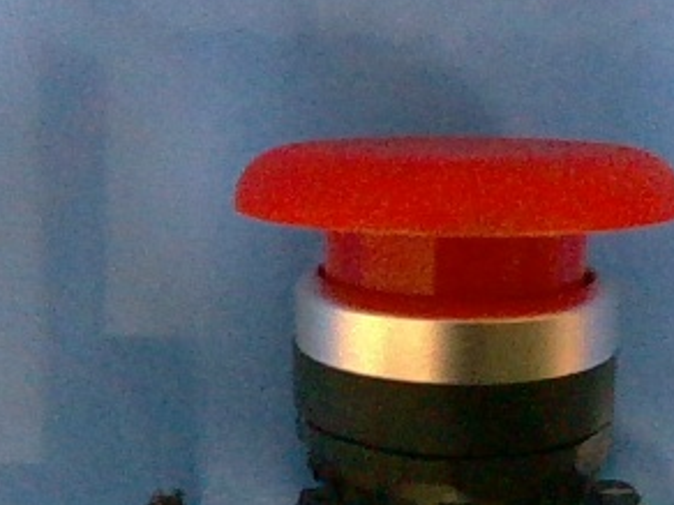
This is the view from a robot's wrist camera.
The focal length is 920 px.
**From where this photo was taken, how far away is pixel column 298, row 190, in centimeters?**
about 8 centimeters

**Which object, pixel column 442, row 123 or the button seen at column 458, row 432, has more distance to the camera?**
pixel column 442, row 123

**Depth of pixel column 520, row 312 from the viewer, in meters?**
about 0.08 meters

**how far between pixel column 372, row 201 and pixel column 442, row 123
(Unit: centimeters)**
about 4 centimeters

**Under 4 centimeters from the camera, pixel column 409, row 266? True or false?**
false

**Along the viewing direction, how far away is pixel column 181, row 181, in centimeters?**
about 12 centimeters

